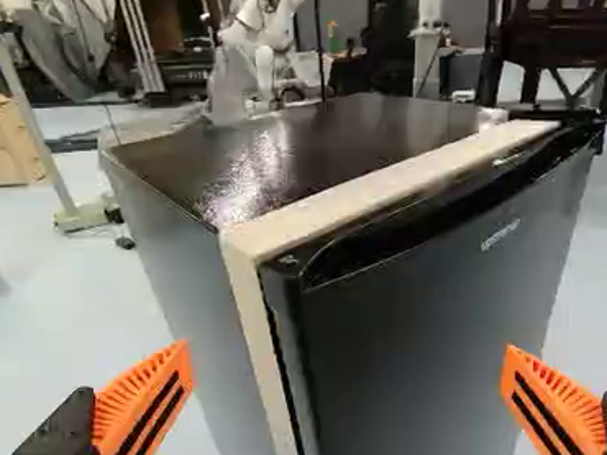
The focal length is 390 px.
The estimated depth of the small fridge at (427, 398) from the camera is 387 millimeters.
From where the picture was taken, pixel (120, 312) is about 1600 millimeters away.
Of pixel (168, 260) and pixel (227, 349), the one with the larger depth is pixel (168, 260).
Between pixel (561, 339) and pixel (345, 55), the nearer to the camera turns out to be pixel (561, 339).
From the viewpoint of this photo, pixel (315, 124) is 563 millimeters away.
